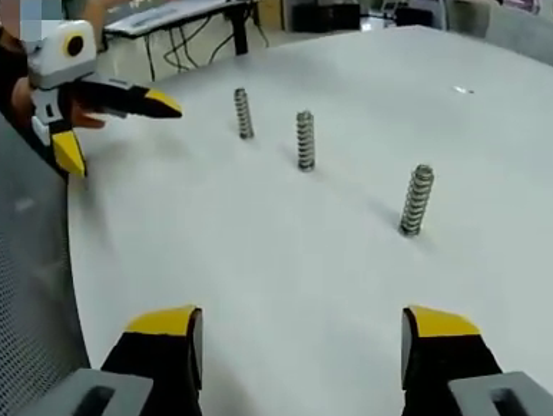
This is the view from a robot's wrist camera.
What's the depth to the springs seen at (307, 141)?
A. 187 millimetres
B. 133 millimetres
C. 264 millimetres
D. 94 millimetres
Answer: C. 264 millimetres
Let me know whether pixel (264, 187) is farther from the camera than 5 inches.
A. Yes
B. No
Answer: A. Yes
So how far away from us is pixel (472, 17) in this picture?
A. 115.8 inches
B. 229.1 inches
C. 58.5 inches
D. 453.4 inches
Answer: C. 58.5 inches
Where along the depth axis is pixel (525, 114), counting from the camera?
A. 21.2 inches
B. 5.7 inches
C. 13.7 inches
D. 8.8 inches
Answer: C. 13.7 inches
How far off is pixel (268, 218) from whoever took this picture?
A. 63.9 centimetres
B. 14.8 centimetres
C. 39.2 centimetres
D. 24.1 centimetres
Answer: D. 24.1 centimetres
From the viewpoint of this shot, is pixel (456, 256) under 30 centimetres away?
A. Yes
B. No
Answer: A. Yes
